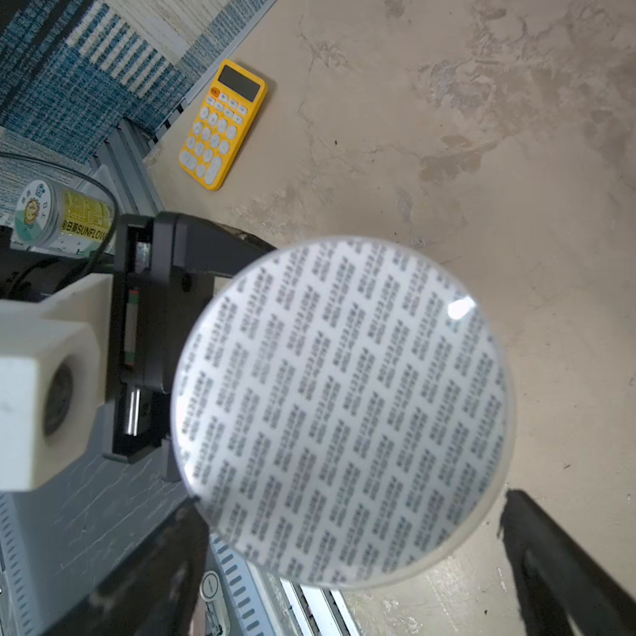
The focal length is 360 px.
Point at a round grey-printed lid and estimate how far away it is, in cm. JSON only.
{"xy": [343, 422], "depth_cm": 8.8}
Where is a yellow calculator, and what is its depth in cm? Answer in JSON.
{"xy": [237, 91], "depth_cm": 44.4}
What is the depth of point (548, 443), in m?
0.293
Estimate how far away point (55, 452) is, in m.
0.087
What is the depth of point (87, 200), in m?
0.484
